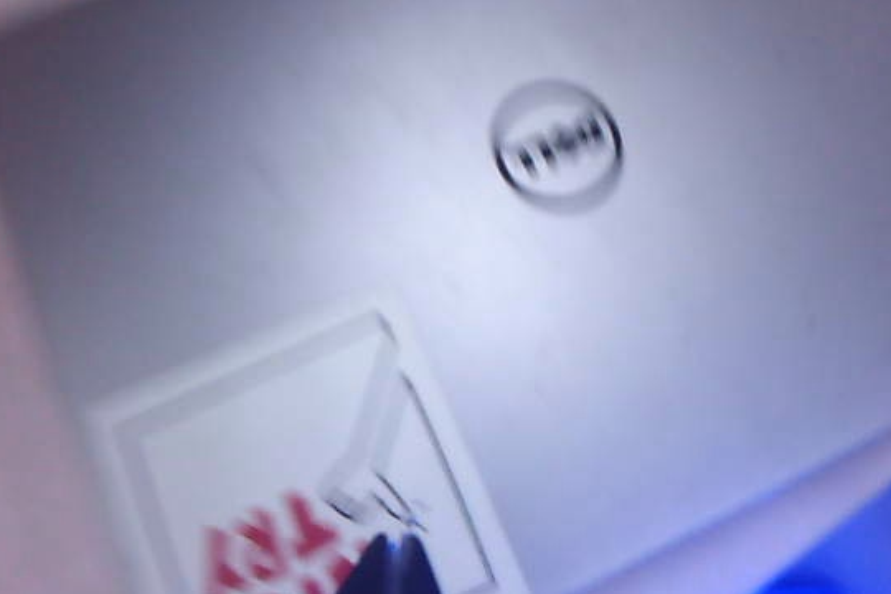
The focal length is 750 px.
range to the white-red sticker seen at column 254, row 466 from gripper tips (m): 0.116
vertical aim offset for the Dell logo seen at column 556, row 137, gripper frame (m; count down as positive): -0.002
remaining fingertip advance to the Dell logo seen at column 556, row 137 (m): 0.153
